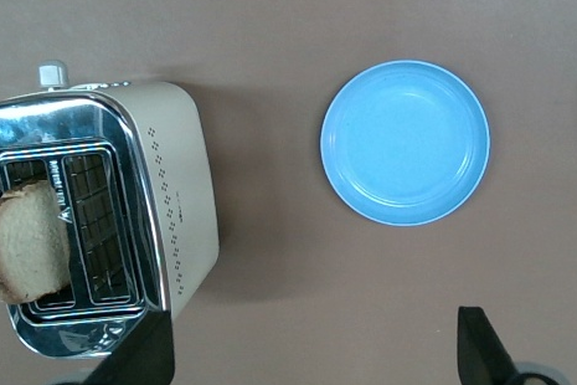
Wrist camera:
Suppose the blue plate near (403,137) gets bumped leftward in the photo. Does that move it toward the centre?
yes

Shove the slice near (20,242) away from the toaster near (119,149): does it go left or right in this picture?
left

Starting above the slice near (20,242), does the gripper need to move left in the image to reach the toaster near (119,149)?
no

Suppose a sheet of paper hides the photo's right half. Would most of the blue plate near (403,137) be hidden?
yes

